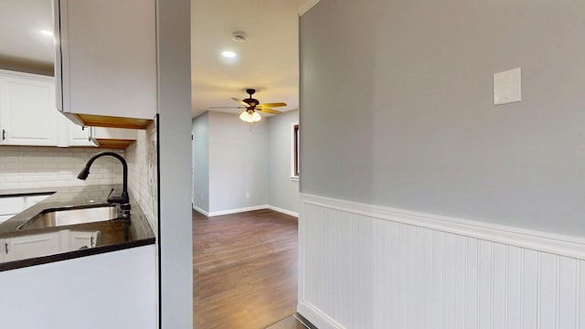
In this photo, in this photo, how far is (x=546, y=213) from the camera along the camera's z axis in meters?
0.88

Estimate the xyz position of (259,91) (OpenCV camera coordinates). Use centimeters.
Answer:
(-55, -120, 417)

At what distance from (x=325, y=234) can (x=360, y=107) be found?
0.91 metres

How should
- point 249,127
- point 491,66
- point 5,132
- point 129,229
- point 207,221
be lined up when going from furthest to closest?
point 249,127, point 207,221, point 5,132, point 129,229, point 491,66

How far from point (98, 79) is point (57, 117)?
2612mm

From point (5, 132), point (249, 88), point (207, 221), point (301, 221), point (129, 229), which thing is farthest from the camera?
point (207, 221)

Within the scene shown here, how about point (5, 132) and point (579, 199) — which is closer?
point (579, 199)

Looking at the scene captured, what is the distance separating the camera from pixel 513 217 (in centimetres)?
96

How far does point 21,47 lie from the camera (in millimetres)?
2475

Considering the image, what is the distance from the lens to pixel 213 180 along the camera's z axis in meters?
5.57

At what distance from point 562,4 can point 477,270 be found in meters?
1.01

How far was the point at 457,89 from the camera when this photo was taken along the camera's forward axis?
1.12 metres

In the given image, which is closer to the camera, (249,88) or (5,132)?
(5,132)

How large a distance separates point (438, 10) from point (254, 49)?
189cm

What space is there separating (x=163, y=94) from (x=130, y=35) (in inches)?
11.7

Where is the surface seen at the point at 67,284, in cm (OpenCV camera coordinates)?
(-83, 44, 93)

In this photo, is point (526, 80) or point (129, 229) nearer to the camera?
point (526, 80)

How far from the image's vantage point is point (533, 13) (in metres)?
0.90

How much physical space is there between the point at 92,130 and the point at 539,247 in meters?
2.90

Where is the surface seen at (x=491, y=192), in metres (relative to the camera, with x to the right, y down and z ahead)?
(0.80, 0.11, 1.02)

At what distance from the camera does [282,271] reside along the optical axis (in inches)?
110

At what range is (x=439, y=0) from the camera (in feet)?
3.84

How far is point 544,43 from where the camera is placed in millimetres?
877
